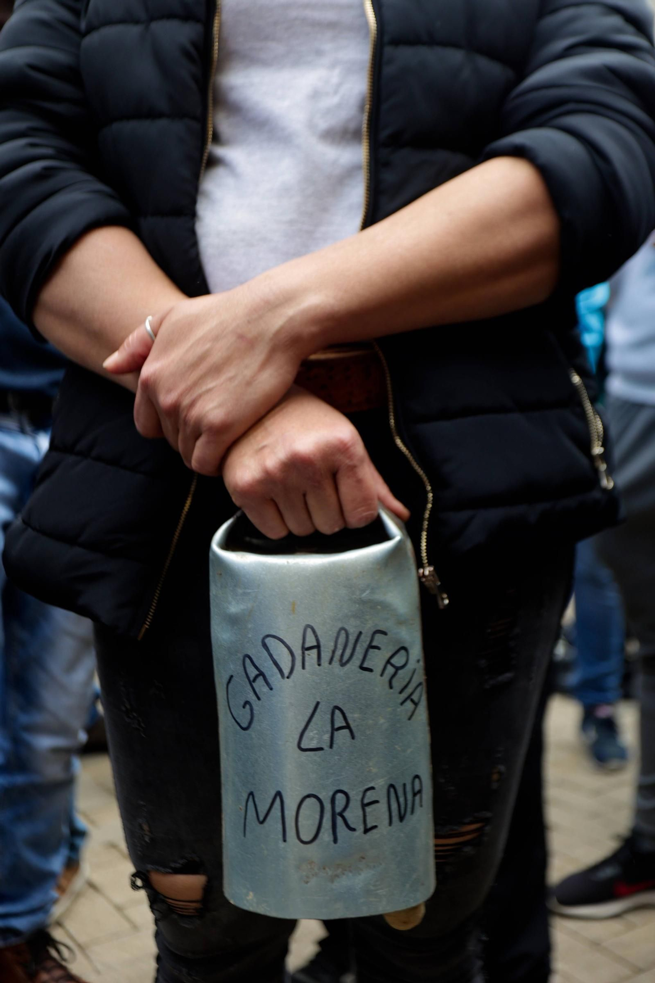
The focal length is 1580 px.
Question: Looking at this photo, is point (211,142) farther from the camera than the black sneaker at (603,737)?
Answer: No.

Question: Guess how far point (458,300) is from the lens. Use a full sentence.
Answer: Point (458,300) appears at a camera distance of 119.6 centimeters.

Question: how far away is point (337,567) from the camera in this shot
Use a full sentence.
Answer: Along the camera's viewing axis, point (337,567) is 109.0 centimeters out.

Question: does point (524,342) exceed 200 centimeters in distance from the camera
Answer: No.

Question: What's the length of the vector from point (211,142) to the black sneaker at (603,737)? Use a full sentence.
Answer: The straight-line distance between point (211,142) and the black sneaker at (603,737) is 204.6 centimeters.

